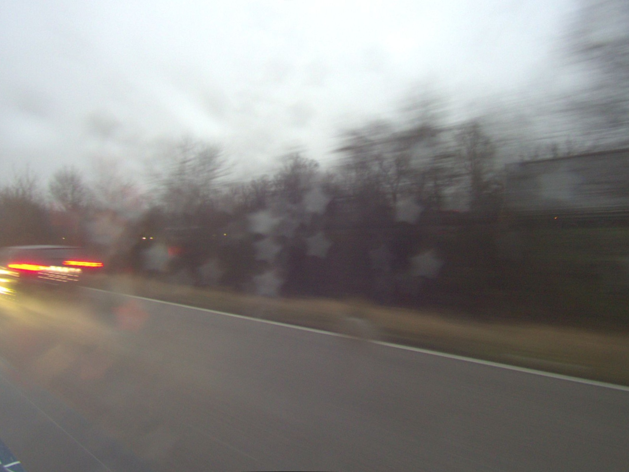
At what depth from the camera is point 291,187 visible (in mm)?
12478

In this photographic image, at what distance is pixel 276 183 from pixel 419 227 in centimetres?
556

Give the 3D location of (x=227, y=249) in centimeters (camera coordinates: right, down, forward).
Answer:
(-330, 48, 1461)

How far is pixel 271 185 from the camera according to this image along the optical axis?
45.9 feet

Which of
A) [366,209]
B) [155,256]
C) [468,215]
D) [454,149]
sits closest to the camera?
[468,215]

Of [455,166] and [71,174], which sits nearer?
[455,166]

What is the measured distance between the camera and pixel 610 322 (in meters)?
7.66

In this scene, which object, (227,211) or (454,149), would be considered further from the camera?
(227,211)

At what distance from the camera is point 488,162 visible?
9791mm

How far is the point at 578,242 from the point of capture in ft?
28.1

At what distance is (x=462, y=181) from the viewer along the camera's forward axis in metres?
10.1

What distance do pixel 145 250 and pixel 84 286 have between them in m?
10.7

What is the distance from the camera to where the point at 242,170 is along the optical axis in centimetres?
1404

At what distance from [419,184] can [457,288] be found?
2.78 meters

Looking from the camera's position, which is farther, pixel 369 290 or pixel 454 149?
pixel 369 290

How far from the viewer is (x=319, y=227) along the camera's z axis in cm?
1182

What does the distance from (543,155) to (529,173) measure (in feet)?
1.32

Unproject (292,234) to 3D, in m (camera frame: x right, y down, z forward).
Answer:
(-0.76, -0.04, 13.09)

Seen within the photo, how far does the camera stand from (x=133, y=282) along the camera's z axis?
814cm

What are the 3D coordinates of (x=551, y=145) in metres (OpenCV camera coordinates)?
(4.96, -1.85, 8.55)

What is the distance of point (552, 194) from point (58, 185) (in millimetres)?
35418

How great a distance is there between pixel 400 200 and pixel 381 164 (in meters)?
1.37

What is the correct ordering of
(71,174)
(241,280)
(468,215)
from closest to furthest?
(468,215) → (241,280) → (71,174)
